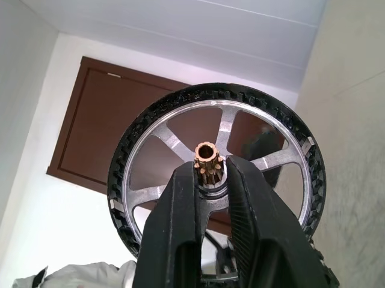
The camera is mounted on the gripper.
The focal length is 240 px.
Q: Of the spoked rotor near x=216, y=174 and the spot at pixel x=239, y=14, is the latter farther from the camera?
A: Yes
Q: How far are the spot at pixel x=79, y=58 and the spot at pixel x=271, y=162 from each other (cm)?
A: Around 142.2 cm.
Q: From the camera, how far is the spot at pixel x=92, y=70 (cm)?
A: Roughly 127.7 cm from the viewpoint.
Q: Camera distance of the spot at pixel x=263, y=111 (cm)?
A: 11.0 cm or so.
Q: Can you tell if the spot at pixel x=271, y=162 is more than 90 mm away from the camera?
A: Yes
